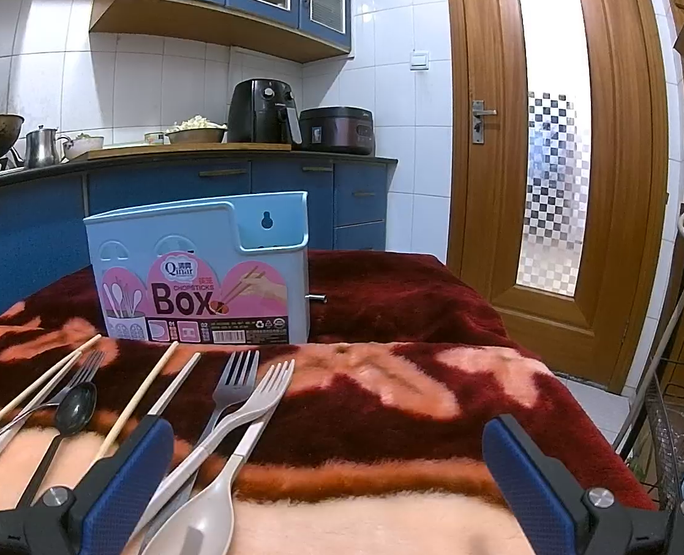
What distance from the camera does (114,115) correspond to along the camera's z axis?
104.5cm

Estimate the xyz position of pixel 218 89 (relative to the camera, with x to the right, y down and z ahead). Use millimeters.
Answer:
(-499, -797, 1369)

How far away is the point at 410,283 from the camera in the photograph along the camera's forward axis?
42.0 cm

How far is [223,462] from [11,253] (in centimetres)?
69.7

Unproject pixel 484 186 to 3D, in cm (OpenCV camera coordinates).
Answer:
(56.1, -36.4, 138.1)

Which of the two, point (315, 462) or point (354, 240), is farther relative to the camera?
point (354, 240)

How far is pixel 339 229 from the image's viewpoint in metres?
1.378

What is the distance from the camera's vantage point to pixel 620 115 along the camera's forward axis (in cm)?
98.7

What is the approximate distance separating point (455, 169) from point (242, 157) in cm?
86.9

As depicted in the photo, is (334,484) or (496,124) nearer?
(334,484)

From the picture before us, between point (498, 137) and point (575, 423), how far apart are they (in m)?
1.368

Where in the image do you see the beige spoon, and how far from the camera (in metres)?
(188, 535), 0.110 metres

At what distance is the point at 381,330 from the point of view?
1.108 ft

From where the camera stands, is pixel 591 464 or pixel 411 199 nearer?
pixel 591 464

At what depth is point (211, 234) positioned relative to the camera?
26.1 cm

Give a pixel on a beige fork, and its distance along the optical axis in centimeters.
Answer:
[258, 406], 19.1 centimeters

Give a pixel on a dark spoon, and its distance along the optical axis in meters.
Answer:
(75, 412), 0.163 meters

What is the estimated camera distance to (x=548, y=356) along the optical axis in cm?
134.0

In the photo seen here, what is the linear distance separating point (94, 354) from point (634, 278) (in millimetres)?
1523

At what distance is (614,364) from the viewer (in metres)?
1.169
